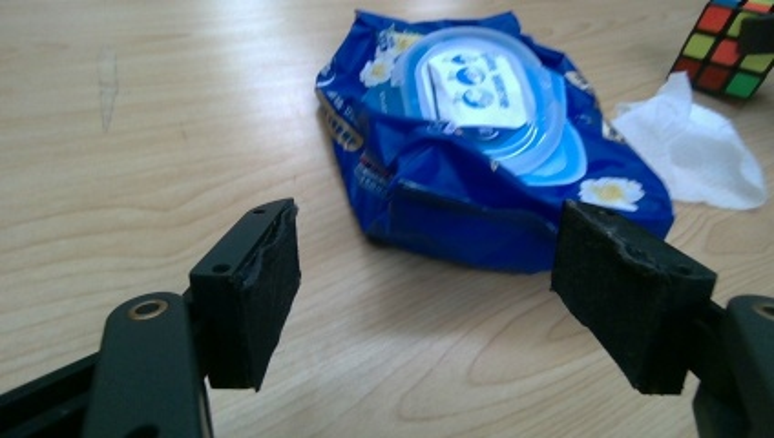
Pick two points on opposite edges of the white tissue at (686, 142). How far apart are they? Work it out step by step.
True size ≈ 8.0 cm
Opposite edges: (652, 99), (740, 209)
Size in pixels = √((740 − 652)² + (209 − 99)²) = 141 px
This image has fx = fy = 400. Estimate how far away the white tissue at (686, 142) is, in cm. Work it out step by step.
Distance = focal length × true size ÷ size in pixels = 400 × 8.0 ÷ 141 = 22.7 cm
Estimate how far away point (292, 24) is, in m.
0.30
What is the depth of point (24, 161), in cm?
18.3
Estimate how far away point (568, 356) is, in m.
0.15
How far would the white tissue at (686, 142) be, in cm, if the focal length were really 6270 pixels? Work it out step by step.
Distance = focal length × true size ÷ size in pixels = 6270 × 8.0 ÷ 141 = 355.7 cm
